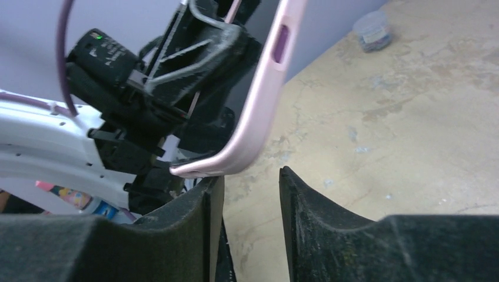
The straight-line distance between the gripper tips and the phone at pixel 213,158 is 2.4 inches.
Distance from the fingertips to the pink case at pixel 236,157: 2.6 inches.
